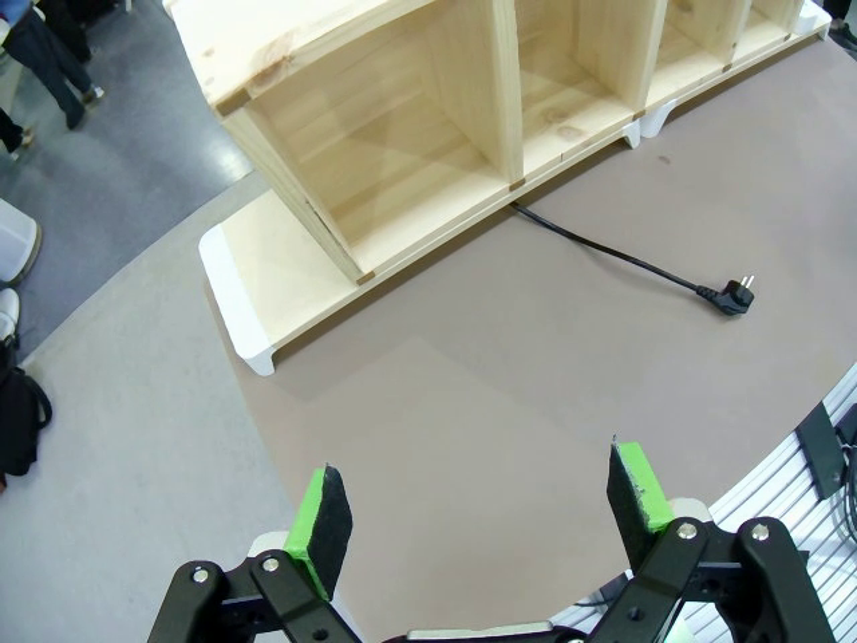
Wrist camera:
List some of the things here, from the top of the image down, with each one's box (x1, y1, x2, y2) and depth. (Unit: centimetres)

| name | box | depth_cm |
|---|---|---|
| wooden shelf | [162, 0, 434, 115] | 24.6 |
| wooden shelf | [735, 7, 789, 62] | 50.8 |
| wooden shelf | [647, 23, 724, 107] | 50.8 |
| wooden shelf | [521, 40, 633, 175] | 51.2 |
| wooden shelf | [303, 95, 508, 271] | 52.2 |
| wooden shelf | [200, 192, 358, 360] | 52.9 |
| black power plug | [695, 276, 754, 316] | 45.5 |
| black bag | [0, 338, 52, 478] | 134.8 |

